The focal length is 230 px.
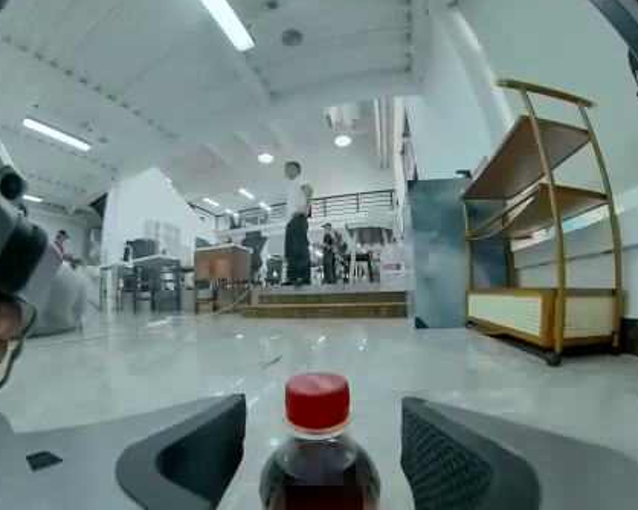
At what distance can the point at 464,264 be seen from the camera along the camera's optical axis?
1.086 metres

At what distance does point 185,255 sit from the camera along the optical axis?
13.337 ft

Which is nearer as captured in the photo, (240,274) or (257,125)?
(240,274)

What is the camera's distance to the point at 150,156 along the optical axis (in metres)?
3.636

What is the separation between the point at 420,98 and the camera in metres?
2.685

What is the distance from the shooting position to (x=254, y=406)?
0.348 m

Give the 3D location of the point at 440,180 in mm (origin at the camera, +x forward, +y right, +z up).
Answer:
(1179, 672, 425)

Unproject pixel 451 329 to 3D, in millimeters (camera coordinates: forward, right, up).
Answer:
(1047, 688, -371)

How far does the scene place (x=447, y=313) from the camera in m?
1.077

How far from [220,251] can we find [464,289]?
2.385 m

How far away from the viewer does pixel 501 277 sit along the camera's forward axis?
40.36 inches

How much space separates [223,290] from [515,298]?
9.220ft

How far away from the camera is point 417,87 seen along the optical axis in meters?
2.498

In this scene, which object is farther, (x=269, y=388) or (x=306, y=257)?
(x=306, y=257)

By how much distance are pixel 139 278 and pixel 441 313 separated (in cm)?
413.4

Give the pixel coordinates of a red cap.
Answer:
[318,403]

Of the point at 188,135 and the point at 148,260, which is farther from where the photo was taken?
the point at 188,135

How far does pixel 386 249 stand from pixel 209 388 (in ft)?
6.691
